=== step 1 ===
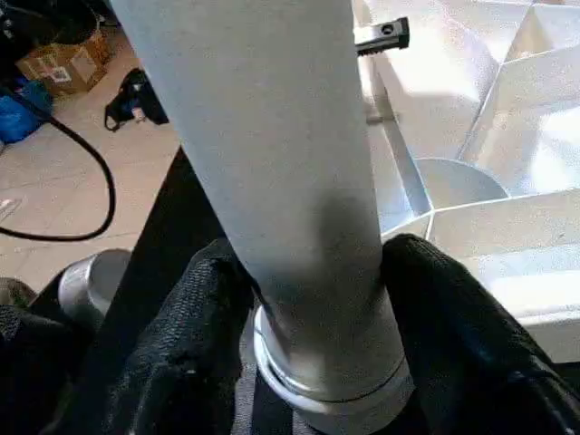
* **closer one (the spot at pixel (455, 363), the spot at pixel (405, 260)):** The spot at pixel (455, 363)
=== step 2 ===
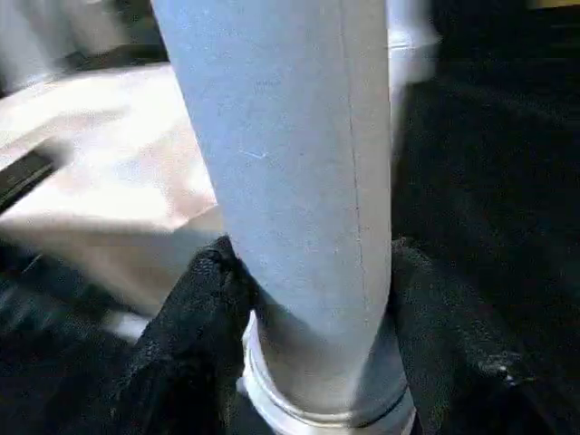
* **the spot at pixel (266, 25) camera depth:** 5.4 cm
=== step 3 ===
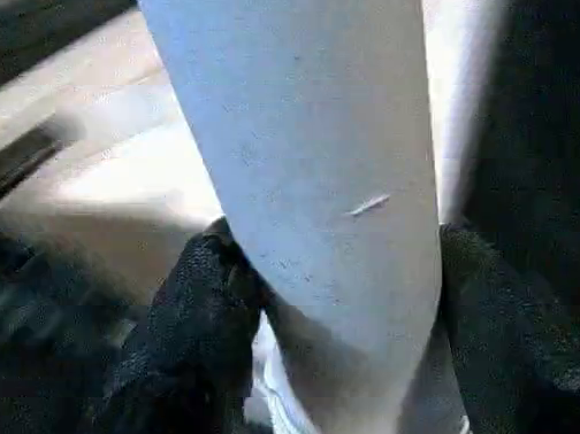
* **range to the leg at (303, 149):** 6.6 cm
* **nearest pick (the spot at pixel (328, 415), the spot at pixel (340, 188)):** The spot at pixel (340, 188)
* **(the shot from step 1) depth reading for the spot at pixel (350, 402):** 11.1 cm
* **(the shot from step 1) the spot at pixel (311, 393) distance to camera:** 11.3 cm
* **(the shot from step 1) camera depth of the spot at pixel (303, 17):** 5.5 cm
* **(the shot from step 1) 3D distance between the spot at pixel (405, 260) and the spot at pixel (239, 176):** 4.8 cm
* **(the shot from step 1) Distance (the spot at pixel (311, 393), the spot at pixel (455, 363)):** 5.7 cm
